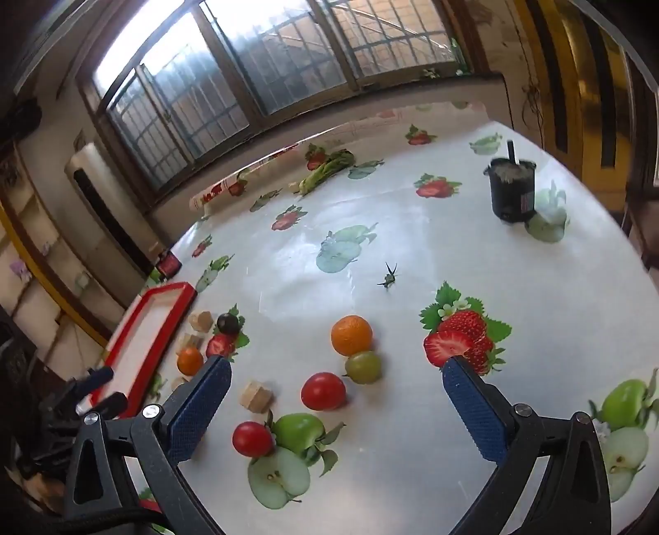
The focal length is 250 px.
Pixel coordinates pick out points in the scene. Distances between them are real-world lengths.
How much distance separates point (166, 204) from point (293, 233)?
1.937 meters

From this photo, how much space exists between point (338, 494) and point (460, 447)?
3.56 inches

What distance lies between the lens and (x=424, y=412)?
0.155 meters

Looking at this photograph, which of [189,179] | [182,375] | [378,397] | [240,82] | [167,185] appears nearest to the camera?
[378,397]

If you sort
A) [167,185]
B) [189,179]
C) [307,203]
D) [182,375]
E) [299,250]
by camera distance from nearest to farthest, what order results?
1. [182,375]
2. [299,250]
3. [307,203]
4. [189,179]
5. [167,185]

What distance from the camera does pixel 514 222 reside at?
0.768 feet

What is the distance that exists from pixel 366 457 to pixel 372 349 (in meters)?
0.092

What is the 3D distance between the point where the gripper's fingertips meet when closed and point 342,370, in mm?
85

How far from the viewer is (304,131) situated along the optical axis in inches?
47.13

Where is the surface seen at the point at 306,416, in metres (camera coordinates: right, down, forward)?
(-0.025, 0.110, 0.187)

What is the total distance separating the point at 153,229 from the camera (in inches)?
74.02

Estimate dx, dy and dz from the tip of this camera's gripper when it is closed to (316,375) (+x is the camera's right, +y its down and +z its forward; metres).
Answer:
(-0.016, 0.034, 0.056)

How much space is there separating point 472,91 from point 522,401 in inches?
53.70

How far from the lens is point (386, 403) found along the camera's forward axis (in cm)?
17.2

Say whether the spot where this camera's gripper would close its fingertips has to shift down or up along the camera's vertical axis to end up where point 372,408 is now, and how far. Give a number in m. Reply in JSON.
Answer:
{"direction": "down", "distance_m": 0.058}

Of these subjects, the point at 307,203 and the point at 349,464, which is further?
the point at 307,203

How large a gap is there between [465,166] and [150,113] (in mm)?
2290

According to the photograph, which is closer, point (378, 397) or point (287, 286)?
point (378, 397)

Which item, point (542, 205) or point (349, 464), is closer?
point (349, 464)

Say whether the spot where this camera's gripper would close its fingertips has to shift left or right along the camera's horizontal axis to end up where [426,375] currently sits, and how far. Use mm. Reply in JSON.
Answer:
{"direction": "right", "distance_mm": 67}

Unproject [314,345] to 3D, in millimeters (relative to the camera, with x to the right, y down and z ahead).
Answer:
(-20, 59, 236)

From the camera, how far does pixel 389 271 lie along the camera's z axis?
0.265 m

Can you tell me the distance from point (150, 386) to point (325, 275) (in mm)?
314

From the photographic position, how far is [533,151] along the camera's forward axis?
0.296 meters

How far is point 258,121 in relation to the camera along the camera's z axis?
126.9cm

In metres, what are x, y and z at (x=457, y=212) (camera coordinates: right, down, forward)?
(0.154, -0.090, 0.288)

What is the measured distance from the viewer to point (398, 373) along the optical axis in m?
0.185
